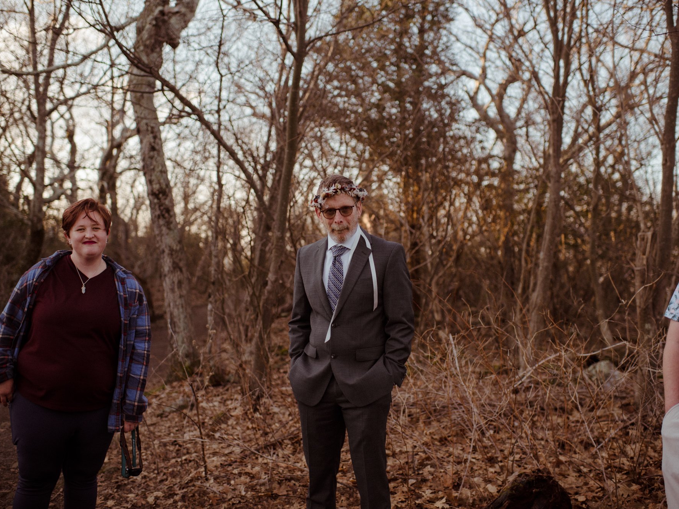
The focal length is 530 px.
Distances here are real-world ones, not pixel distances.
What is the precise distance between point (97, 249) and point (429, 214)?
7.19 metres

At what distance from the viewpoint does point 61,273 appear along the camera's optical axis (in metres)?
2.69

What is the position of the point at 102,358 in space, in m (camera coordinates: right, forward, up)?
(-1.17, 2.65, -0.51)

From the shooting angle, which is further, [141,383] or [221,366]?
[221,366]

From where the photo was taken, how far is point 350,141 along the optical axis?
381 inches

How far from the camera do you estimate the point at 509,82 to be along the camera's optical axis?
11.3m

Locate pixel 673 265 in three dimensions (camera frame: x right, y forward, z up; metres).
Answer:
(4.11, 6.50, -0.14)

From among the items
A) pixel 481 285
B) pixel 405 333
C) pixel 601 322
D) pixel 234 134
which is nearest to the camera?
pixel 405 333

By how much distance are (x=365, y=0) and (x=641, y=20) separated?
326 centimetres

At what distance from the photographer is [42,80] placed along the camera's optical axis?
11.1 m

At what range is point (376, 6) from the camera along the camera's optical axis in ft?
32.0

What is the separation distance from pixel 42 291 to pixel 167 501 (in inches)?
84.8

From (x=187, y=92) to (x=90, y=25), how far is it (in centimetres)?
270

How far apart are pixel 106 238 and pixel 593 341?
827cm

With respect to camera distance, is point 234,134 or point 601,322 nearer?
point 601,322

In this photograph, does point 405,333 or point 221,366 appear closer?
point 405,333

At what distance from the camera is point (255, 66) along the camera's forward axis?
7934 millimetres

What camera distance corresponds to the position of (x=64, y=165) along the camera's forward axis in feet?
49.9

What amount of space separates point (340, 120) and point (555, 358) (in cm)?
597

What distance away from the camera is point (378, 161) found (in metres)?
8.25

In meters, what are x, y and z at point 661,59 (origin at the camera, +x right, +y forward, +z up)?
(2.96, 4.86, 1.80)

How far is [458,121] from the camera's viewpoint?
32.6ft

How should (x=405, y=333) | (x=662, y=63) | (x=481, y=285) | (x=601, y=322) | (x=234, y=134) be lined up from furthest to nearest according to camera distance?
(x=481, y=285) → (x=234, y=134) → (x=662, y=63) → (x=601, y=322) → (x=405, y=333)
